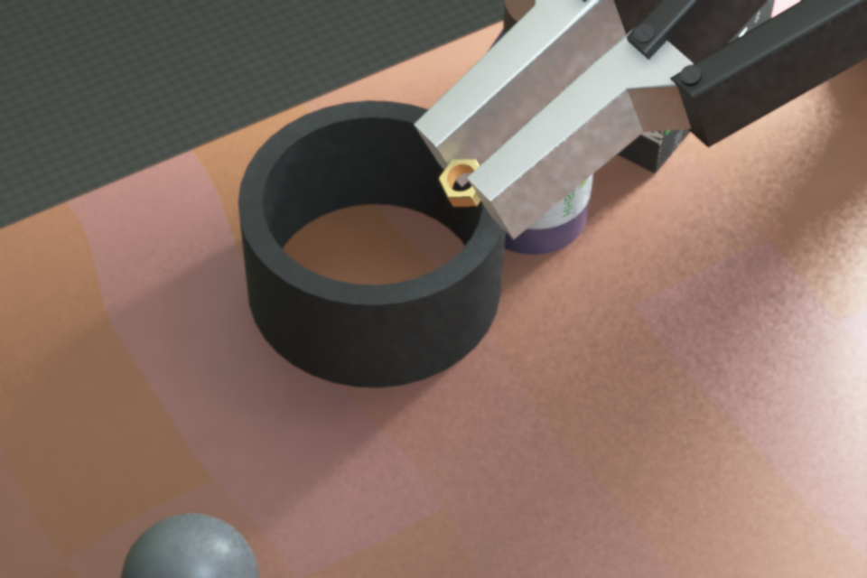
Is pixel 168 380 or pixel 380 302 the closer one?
pixel 380 302

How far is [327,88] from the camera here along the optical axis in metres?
1.701

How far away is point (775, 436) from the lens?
0.612m

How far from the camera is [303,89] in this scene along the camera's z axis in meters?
1.699

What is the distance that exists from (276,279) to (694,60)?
222 millimetres

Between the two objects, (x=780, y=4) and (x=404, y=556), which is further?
(x=780, y=4)

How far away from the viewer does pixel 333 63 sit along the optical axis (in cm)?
172.1

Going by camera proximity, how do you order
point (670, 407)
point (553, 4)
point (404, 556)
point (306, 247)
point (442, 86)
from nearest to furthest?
point (553, 4)
point (404, 556)
point (670, 407)
point (306, 247)
point (442, 86)

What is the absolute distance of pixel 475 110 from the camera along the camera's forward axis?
39.9 centimetres

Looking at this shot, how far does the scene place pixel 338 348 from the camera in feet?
1.985

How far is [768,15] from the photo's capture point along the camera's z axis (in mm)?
712

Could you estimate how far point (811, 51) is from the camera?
1.275 ft

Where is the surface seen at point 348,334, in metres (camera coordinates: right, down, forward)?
(-0.029, 0.015, 0.598)

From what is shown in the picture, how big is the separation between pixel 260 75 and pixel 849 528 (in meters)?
1.196

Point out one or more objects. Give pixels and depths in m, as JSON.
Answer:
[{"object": "nut", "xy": [452, 174], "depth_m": 0.407}]

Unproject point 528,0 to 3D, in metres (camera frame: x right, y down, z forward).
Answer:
(0.032, -0.095, 0.587)

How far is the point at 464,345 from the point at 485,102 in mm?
233
